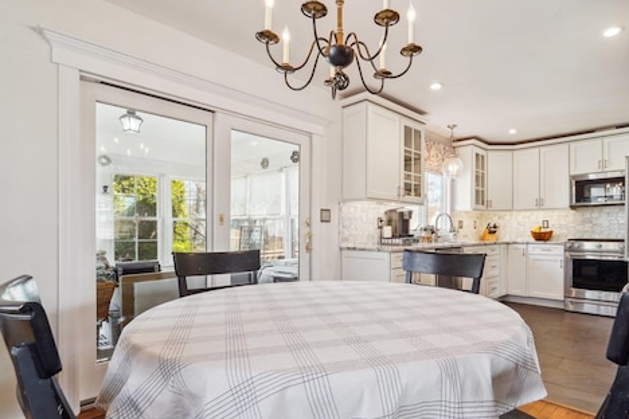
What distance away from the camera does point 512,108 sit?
3928mm

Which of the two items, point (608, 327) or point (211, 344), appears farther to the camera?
point (608, 327)

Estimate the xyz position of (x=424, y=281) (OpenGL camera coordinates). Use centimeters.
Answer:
(115, -75, -358)

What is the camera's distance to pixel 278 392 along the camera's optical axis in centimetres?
64

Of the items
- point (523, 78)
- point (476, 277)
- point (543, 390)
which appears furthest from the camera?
point (523, 78)

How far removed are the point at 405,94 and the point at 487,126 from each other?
174cm

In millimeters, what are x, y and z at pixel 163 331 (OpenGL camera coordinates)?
(-384, -318, -963)

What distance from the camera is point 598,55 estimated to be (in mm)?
2685

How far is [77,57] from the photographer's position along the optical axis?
2.28 m

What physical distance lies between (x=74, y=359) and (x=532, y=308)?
16.7 ft

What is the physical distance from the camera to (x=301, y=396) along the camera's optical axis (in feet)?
2.08

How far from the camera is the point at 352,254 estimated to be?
3560mm

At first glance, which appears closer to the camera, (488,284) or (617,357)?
(617,357)

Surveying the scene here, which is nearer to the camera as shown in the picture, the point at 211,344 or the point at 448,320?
the point at 211,344

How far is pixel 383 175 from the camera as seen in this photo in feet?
12.0

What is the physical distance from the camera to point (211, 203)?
9.43 feet

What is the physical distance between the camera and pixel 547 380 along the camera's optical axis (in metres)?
2.27

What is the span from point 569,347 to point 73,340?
149 inches

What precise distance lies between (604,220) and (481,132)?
2.15 m

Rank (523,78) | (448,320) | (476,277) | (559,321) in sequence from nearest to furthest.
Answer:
(448,320) → (476,277) → (523,78) → (559,321)

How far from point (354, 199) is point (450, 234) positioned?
206cm

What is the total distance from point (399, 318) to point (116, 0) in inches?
99.7

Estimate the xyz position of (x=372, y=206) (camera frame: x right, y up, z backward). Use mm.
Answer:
(693, 31, -4088)
